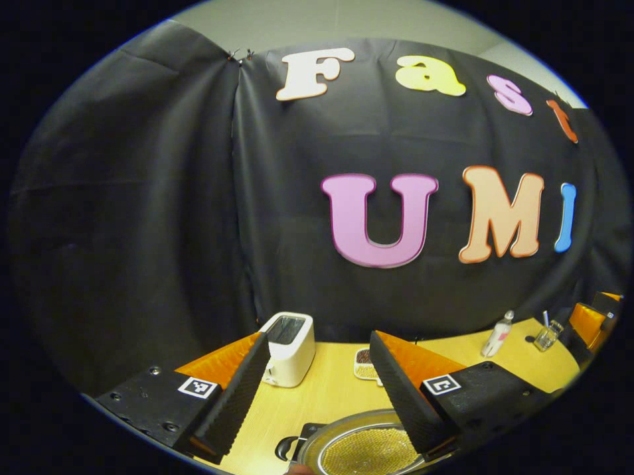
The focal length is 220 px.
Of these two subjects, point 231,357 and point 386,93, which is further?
point 386,93

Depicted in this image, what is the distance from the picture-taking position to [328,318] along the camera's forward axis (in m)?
0.655

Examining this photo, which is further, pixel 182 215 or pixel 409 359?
pixel 182 215

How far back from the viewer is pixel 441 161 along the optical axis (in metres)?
0.475

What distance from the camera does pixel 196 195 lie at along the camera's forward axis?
0.458 metres

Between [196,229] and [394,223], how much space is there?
51.3 centimetres

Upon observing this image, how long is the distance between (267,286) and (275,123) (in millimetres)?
603

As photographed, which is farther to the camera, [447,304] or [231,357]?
[447,304]

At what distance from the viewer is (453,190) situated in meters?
0.483

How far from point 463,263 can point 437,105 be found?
54.0 cm

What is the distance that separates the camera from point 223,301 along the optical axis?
52.6 cm

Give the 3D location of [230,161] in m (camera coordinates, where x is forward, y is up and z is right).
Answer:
(0.603, 0.279, -0.277)

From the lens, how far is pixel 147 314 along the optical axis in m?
0.280

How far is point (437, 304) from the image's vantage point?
556 mm

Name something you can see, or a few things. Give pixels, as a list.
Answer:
- cooktop (311, 432)

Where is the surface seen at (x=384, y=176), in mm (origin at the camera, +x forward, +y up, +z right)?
(528, 186, 181)

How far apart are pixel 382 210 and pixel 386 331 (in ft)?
1.475

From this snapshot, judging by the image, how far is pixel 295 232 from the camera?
61.9cm
